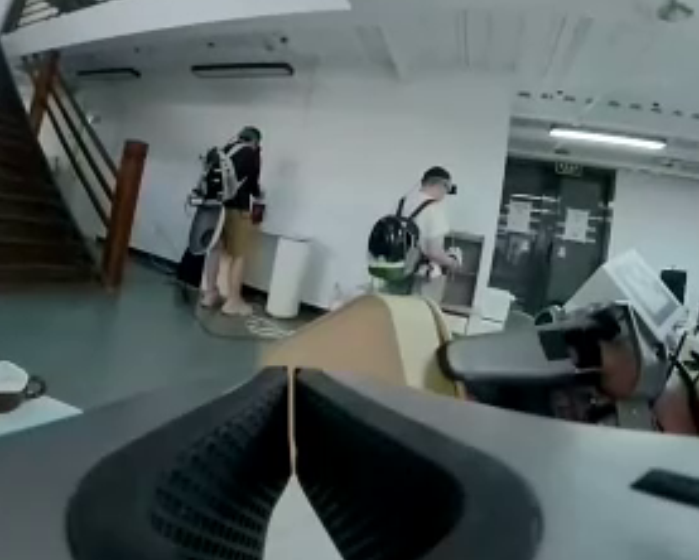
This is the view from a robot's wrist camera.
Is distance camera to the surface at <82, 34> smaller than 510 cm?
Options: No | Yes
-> Yes
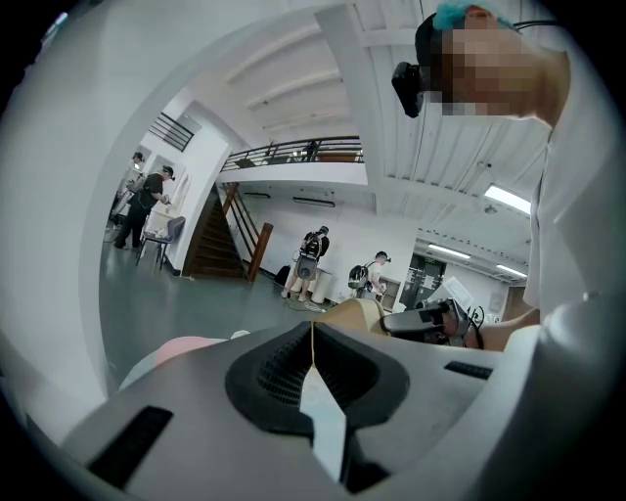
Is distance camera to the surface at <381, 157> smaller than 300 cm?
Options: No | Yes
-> Yes
